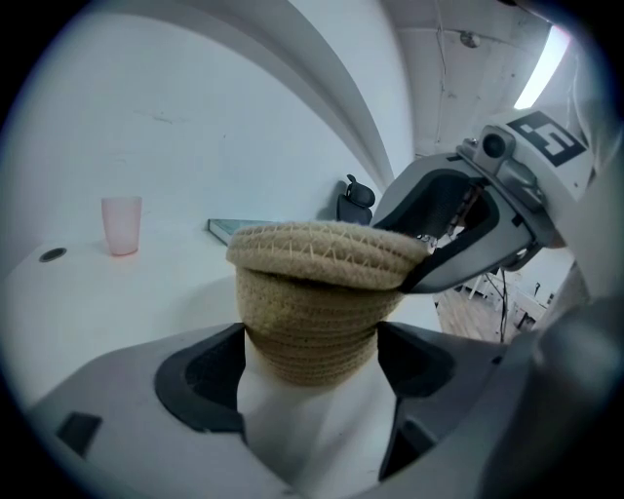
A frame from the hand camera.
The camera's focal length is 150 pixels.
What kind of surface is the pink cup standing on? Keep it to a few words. A white tabletop
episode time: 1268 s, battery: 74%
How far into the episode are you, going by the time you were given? I am 1268 s into the episode.
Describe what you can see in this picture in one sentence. Two grey robot grippers are at a tan woven basket above a white table, with a pink translucent cup standing to the left.
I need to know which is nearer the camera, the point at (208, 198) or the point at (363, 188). The point at (208, 198), it seems.
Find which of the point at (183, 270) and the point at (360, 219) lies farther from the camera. It would be the point at (360, 219).
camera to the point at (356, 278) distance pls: Approximately 0.052 m.
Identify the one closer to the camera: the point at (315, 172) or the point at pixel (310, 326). The point at pixel (310, 326), it seems.
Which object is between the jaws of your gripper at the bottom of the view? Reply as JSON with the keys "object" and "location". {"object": "woven basket", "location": "between the gripper's jaws"}
